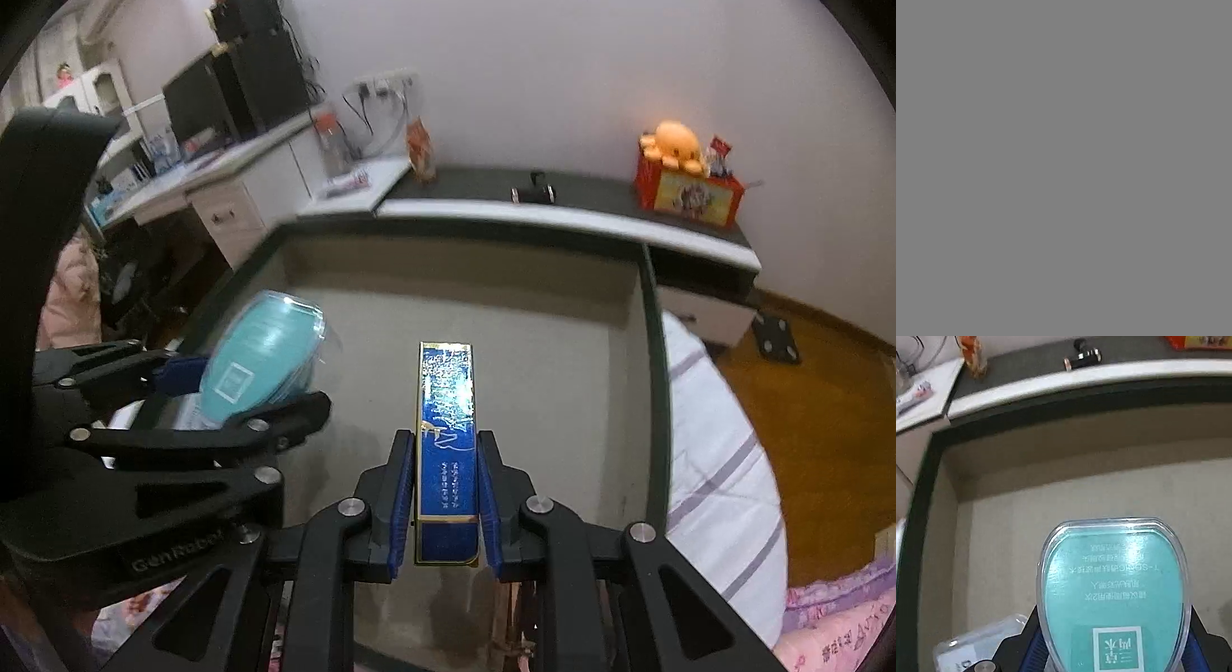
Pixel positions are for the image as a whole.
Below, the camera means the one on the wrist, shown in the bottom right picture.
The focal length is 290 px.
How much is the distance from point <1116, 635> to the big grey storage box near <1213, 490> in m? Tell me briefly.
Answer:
Roughly 0.144 meters in a straight line.
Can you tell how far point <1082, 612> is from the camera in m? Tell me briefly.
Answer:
Roughly 0.086 meters from the viewpoint.
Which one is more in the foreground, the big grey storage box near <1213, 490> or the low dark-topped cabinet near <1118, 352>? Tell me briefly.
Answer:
That's the big grey storage box.
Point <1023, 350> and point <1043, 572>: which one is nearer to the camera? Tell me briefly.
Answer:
Point <1043, 572>, it seems.
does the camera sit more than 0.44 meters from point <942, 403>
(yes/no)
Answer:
Yes
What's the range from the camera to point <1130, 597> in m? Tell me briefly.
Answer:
Roughly 0.086 meters.
